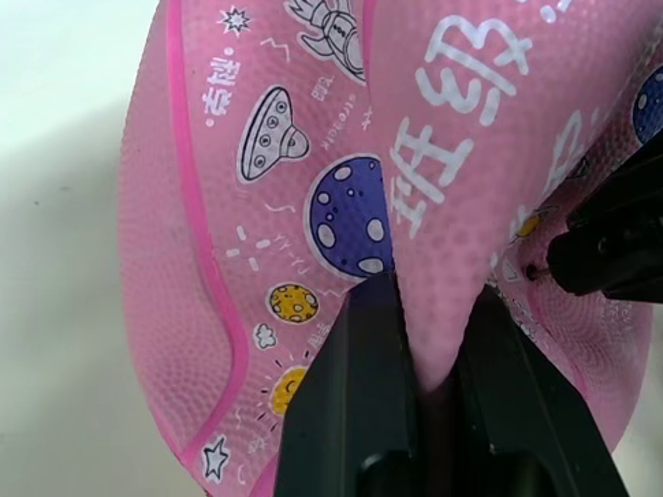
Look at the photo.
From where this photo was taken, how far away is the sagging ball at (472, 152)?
It's about 5.9 cm away.
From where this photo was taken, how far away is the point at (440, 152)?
It's about 6.0 cm away.
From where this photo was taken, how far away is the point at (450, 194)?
It's about 6.0 cm away.
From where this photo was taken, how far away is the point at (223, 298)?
It's about 10.9 cm away.
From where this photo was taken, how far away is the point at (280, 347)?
It's about 10.6 cm away.
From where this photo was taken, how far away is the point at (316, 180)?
It's about 10.5 cm away.
